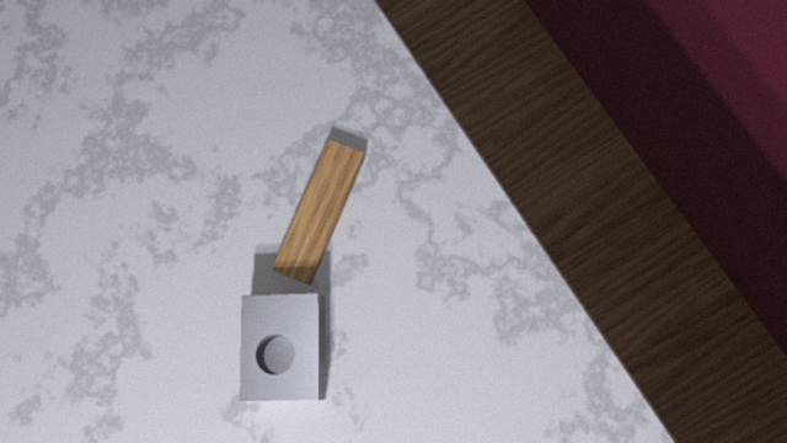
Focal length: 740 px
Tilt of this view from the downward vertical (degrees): 13
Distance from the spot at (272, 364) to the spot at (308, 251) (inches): 3.2
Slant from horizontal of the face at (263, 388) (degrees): 0
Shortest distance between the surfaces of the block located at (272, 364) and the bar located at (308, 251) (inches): 0.3
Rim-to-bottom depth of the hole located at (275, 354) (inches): 0.8
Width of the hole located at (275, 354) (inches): 1.1
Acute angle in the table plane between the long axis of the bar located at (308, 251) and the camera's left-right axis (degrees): 68
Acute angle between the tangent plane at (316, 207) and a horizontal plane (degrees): 0
